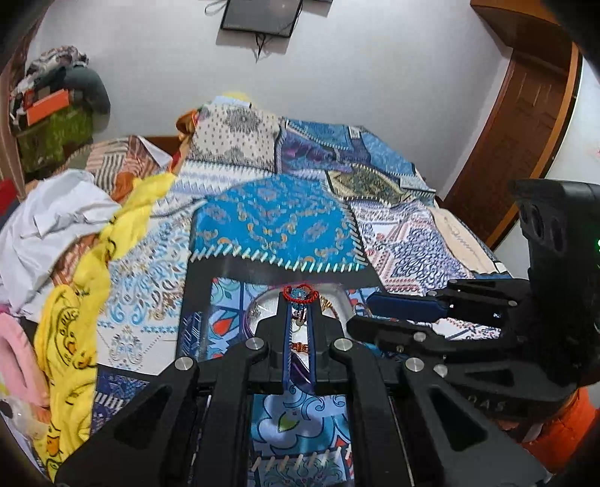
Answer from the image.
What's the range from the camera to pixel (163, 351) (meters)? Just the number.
0.167
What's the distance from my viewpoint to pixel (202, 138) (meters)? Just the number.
0.496
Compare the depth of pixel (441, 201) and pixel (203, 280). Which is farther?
pixel (441, 201)
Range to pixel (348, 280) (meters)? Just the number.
0.268
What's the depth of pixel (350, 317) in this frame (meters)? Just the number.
0.195
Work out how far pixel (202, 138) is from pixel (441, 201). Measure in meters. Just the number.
2.387
